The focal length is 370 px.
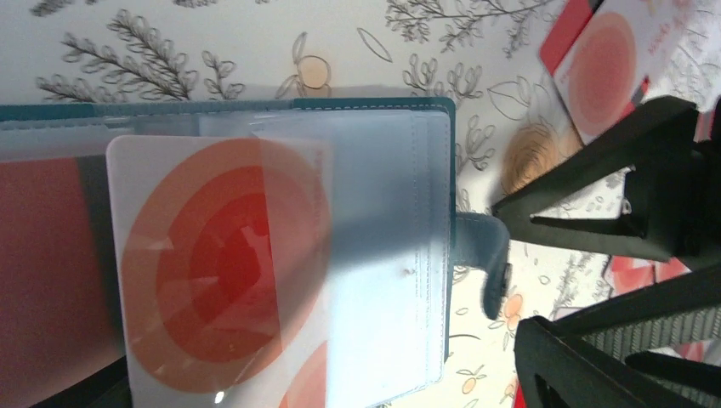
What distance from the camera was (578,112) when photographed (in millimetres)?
167

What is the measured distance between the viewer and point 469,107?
133 millimetres

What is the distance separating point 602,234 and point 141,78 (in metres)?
0.168

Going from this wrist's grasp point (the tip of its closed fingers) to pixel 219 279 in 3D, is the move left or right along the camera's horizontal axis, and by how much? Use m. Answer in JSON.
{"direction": "left", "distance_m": 0.030}

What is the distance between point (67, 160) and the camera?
0.230 ft

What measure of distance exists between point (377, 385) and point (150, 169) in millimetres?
95

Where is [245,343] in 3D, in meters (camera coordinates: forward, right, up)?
(0.078, -0.025, -0.030)

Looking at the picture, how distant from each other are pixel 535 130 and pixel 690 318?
0.317 feet

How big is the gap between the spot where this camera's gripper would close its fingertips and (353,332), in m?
0.014

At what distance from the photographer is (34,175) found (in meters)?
0.067

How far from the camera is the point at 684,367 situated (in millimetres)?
91

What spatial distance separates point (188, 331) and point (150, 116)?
49 mm

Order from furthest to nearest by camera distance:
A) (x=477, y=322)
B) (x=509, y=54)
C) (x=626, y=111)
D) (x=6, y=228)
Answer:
(x=626, y=111) → (x=477, y=322) → (x=509, y=54) → (x=6, y=228)

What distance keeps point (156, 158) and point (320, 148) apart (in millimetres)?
39

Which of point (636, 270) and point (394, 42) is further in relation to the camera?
point (636, 270)

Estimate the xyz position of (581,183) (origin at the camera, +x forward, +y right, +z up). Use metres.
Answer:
(0.139, 0.084, 0.008)

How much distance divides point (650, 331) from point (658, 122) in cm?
8.7

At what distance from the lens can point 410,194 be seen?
4.29 inches

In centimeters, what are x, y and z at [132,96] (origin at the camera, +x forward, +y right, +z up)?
(8.1, -5.1, 2.4)

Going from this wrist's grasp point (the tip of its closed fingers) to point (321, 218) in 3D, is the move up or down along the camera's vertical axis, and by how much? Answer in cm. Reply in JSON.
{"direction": "up", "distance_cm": 3.1}

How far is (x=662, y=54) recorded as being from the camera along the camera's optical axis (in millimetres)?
194

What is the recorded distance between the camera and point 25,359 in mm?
67

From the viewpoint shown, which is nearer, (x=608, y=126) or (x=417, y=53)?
(x=417, y=53)

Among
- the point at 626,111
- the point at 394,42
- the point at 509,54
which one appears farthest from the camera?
the point at 626,111

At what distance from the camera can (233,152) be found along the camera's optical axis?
0.071 metres

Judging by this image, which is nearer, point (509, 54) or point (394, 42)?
point (394, 42)

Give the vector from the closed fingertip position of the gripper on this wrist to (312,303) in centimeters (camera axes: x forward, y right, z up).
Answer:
(0.0, -1.5, 0.8)
